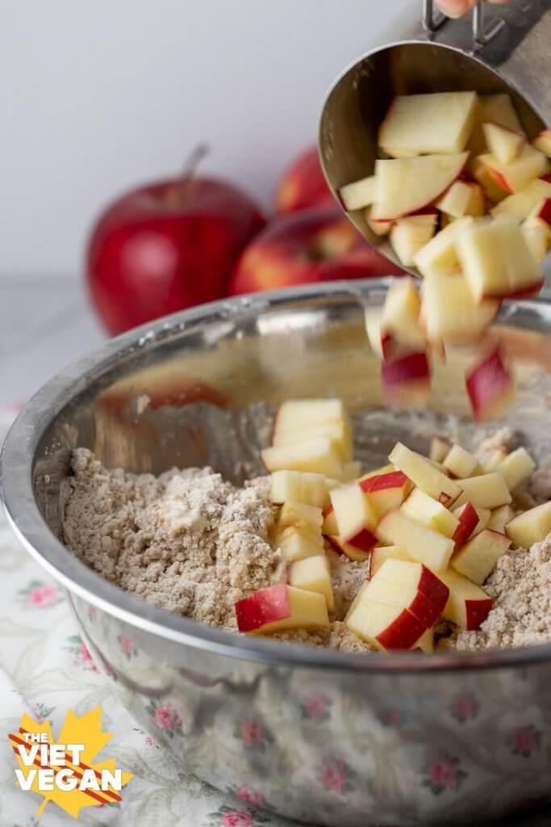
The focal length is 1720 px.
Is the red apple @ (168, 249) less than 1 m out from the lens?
Yes.

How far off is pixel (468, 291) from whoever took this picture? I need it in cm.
Somewhere near 47.9 cm.

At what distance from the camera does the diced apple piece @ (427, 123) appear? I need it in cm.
The camera is 50.6 cm from the diced apple piece @ (427, 123).

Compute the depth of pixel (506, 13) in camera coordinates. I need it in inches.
18.8 in or so.

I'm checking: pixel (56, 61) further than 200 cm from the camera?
No.

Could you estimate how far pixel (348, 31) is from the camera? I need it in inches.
Approximately 30.4 in.

